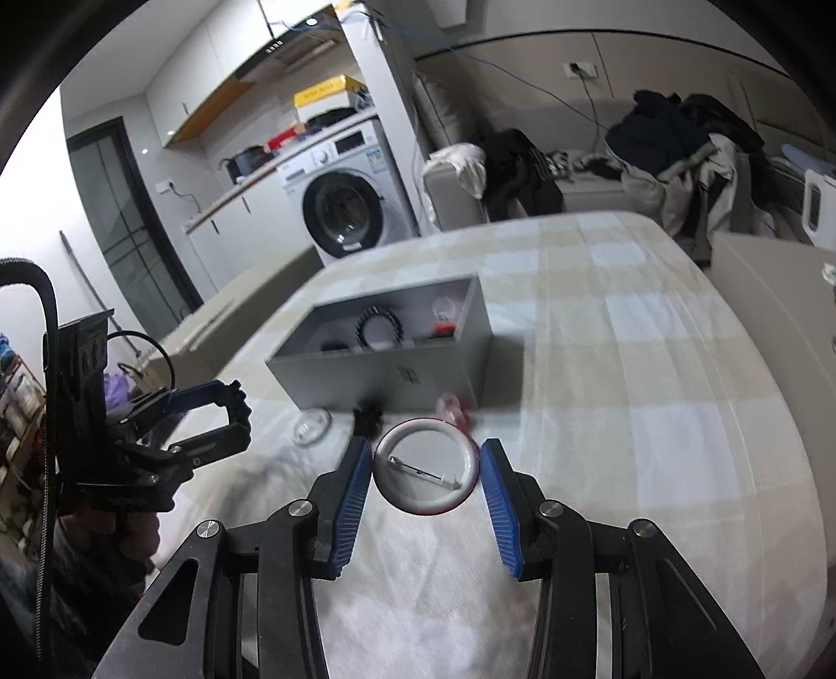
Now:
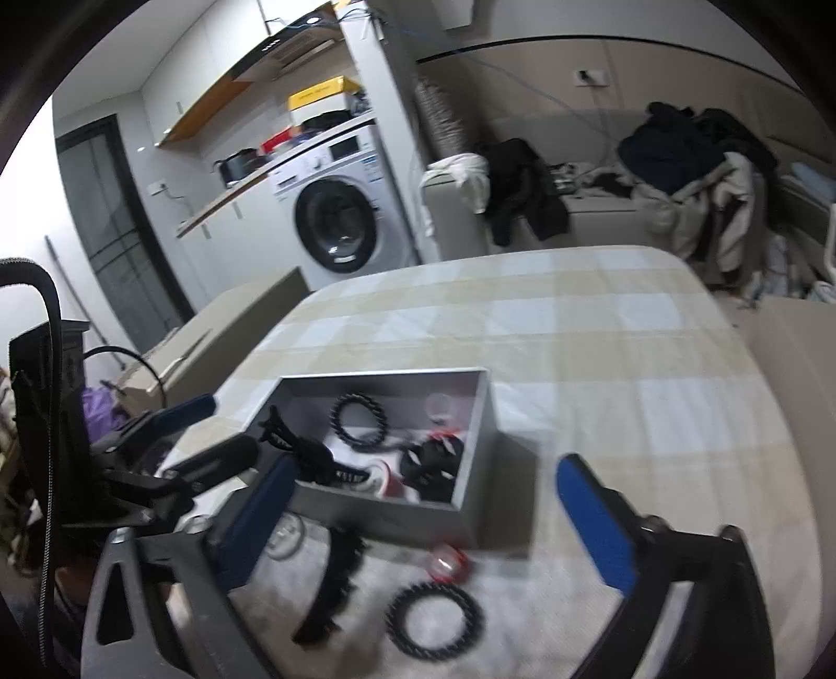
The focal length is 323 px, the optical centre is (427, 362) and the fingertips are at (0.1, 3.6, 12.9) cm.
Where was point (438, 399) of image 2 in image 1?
[441, 303]
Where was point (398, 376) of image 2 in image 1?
[410, 290]
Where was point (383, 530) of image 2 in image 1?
[400, 404]
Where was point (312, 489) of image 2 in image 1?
[337, 358]
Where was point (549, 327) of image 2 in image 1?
[533, 268]
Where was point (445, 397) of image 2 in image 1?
[447, 301]
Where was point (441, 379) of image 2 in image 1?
[443, 288]
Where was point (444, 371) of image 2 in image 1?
[445, 281]
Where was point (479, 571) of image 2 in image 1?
[479, 424]
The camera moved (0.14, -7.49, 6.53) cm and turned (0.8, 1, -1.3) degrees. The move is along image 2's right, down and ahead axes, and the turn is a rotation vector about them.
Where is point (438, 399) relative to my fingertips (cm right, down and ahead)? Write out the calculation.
In image 1: (441, 303)
Lens distortion: small
Without the rotation = (441, 303) rotated by (-0.8, -1, 1.3) degrees = (437, 308)
Shift in y = 308 - 399 = -91 px
Pixels from centre = 308 - 362 = -54 px
Depth = (focal length × move down - pixels from centre × move ahead) / shift = (323 × (-7.49) - (-54) × 6.53) / (-91) = (-2419.27 - (-352.62)) / (-91) = -2066.65 / (-91) = 22.7 cm
Right of the camera = (x - centre x) × depth / focal length = (438 - 427) × 22.7 / 323 = 0.8 cm
Down from the camera = (y - centre y) × depth / focal length = (399 - 362) × 22.7 / 323 = 2.6 cm
Offset = (right, down, depth) - fingertips = (0.8, 2.6, 22.7) - (0.1, 3.6, 12.9) = (0.7, -1.0, 9.8) cm
Between the fingers? no
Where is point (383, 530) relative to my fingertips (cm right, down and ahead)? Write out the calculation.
In image 1: (400, 404)
Lens distortion: too large to triangulate
Depth ≈ 17.6 cm
Right of the camera ≈ -2.7 cm
Down from the camera ≈ 10.3 cm
Offset = (right, down, depth) - fingertips = (-2.7, 10.3, 17.6) - (0.1, 3.6, 12.9) = (-2.8, 6.7, 4.7) cm
Between the fingers? no
